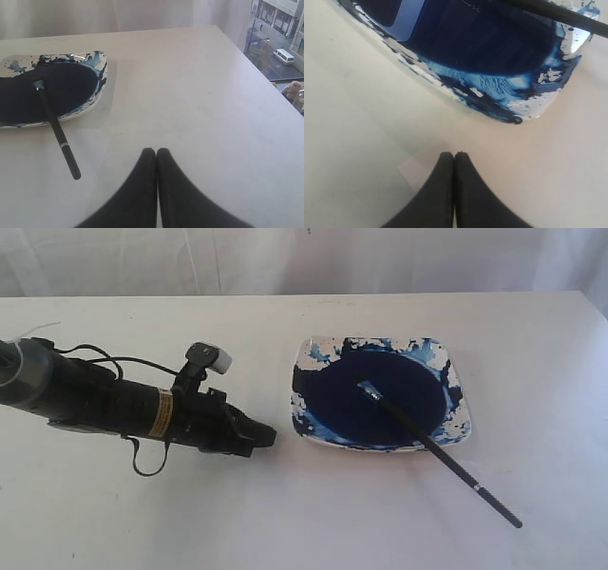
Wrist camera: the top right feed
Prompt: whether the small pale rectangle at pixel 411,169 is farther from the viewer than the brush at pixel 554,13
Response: no

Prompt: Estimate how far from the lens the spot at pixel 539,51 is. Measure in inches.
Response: approx. 8.3 inches

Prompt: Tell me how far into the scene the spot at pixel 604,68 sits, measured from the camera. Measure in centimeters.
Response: approx. 25.3 centimeters

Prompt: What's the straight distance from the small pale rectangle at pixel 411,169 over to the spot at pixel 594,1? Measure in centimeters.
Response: approx. 24.7 centimeters

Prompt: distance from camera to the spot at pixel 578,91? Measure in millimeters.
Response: approx. 216 millimeters

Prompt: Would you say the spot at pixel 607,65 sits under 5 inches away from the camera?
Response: no

